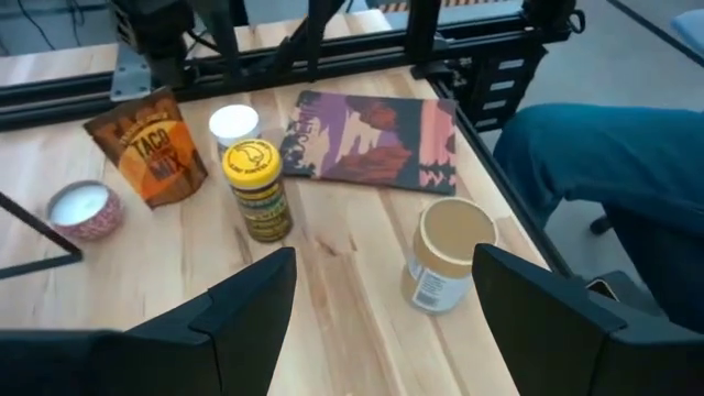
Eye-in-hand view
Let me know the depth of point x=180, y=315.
Approximately 64 mm

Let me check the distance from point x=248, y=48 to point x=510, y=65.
Approximately 444 mm

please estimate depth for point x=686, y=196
Approximately 463 mm

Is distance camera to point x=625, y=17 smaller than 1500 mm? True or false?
False

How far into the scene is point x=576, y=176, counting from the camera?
Approximately 532 mm

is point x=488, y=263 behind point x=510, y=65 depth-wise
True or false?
False

